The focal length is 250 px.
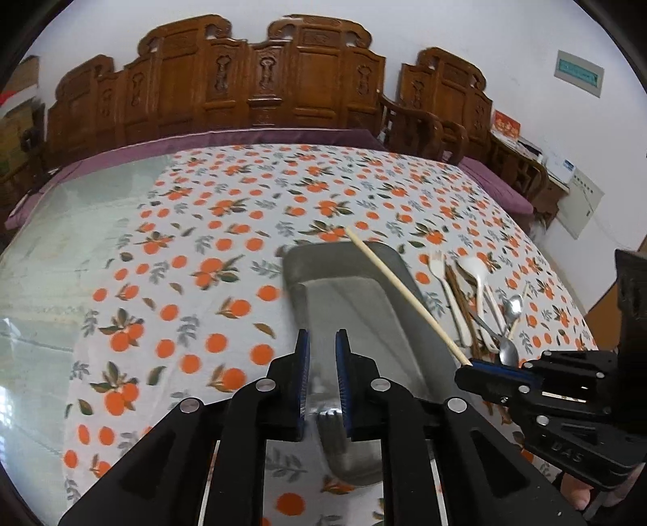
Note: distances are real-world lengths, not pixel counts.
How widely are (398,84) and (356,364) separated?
1.504m

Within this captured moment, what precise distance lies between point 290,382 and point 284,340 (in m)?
0.146

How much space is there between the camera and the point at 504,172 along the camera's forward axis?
44.31 inches

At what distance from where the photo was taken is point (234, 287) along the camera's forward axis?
261mm

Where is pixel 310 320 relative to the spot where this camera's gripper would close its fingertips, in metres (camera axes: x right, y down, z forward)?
(-0.012, 0.010, 0.115)

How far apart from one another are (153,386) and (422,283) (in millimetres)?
325

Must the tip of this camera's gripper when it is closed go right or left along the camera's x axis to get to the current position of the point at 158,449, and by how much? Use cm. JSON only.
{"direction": "left", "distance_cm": 4.7}

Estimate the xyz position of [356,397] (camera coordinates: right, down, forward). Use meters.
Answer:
(0.012, 0.043, 0.079)

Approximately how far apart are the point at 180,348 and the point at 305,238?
0.676 ft

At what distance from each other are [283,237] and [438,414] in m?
0.291

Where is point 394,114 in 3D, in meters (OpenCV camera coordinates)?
(0.329, -0.743, 0.945)

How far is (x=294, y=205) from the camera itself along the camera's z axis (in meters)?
0.380

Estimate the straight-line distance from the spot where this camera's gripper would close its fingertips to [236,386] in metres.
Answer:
0.114

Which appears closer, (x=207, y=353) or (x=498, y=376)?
(x=498, y=376)

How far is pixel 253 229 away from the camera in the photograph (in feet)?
1.080

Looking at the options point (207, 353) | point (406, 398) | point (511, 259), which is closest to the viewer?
point (406, 398)

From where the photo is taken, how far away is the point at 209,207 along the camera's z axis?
354 millimetres

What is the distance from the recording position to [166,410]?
16.1cm

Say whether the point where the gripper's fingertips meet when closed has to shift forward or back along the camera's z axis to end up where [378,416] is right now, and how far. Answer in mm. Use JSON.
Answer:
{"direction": "back", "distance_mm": 61}

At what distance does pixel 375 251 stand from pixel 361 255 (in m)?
0.018

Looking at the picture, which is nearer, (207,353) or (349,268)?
(207,353)

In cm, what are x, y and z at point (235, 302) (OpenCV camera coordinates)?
(-9.1, 2.8, 24.9)

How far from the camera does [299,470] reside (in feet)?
0.493

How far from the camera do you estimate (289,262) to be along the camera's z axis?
0.810 feet

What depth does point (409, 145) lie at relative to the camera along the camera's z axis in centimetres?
83.8

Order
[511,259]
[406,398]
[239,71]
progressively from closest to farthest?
1. [406,398]
2. [511,259]
3. [239,71]
